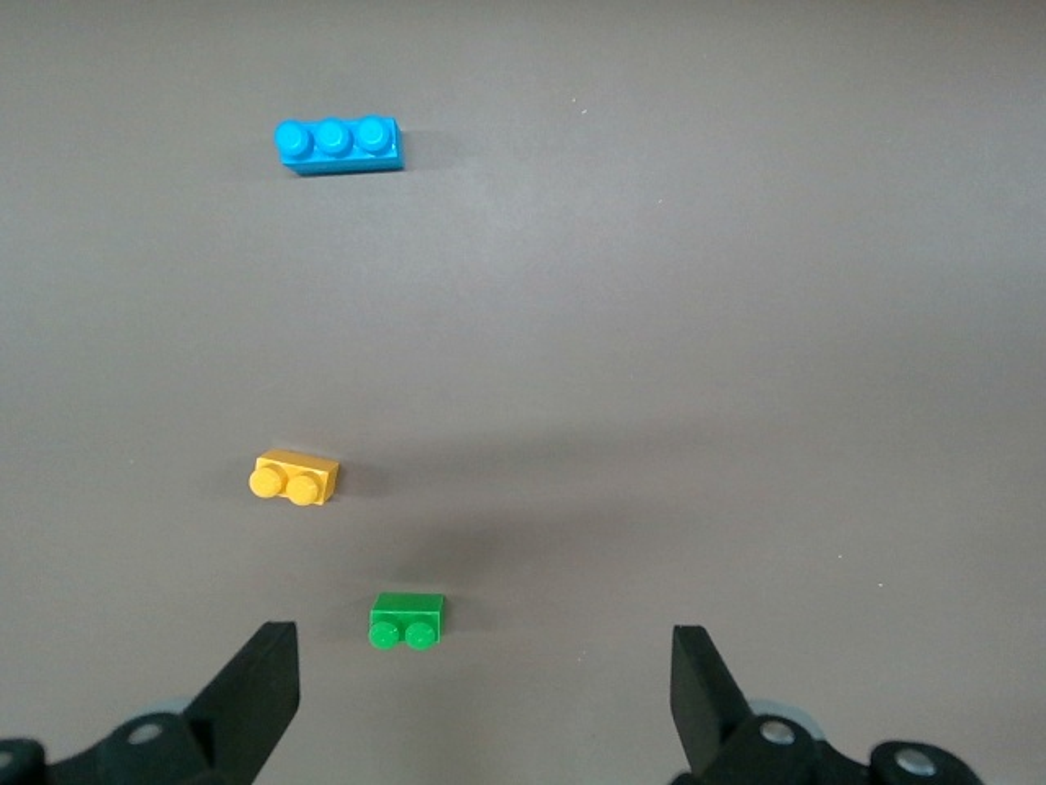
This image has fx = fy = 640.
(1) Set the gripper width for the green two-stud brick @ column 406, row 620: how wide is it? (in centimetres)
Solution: The green two-stud brick @ column 406, row 620: about 6.6 centimetres.
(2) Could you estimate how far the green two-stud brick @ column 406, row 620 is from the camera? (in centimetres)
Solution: It's about 56.8 centimetres away.
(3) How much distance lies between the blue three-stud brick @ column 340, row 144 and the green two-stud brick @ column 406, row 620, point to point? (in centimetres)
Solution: Close to 40.9 centimetres.
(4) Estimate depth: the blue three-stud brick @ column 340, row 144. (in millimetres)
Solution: Around 502 millimetres.
